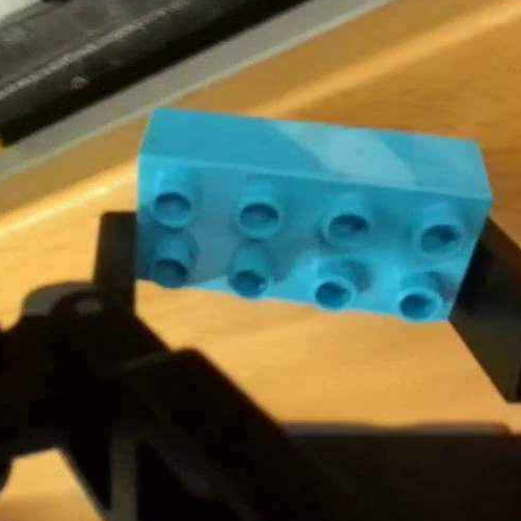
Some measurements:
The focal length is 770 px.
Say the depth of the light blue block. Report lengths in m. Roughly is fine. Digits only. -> 0.14
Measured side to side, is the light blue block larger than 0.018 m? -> Yep.
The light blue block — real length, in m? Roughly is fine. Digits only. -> 0.06
